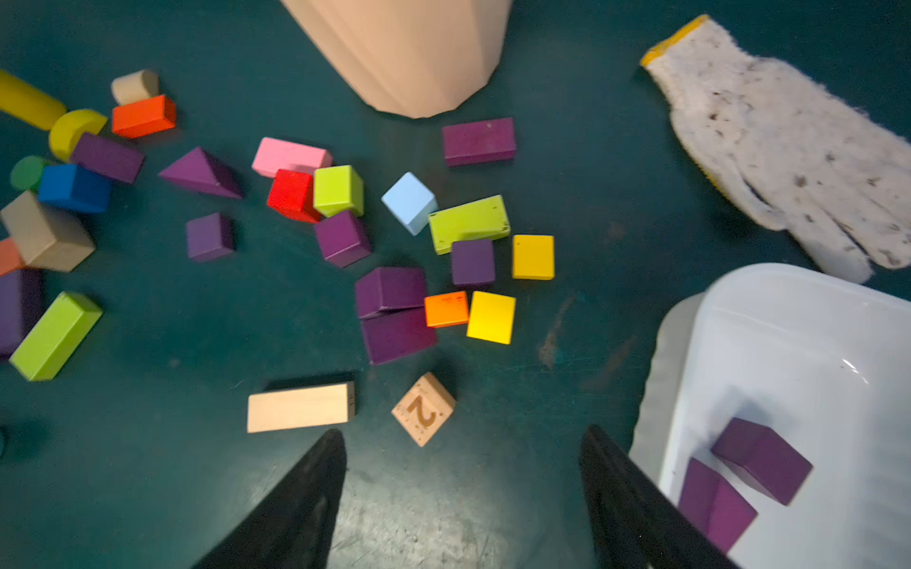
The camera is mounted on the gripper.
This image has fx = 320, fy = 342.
A hand sweeping in sideways from the left side of the frame would come level with which one first, the orange block at <445, 309> or the wedge? Answer: the wedge
Suppose I mirror this picture across its horizontal axis. Would the wedge then appear on the right or left? Answer: left
Assuming grippers parked at each side edge of the image and the closer one picks things up, will the left gripper pick up the bin at <812, 345>? Answer: no
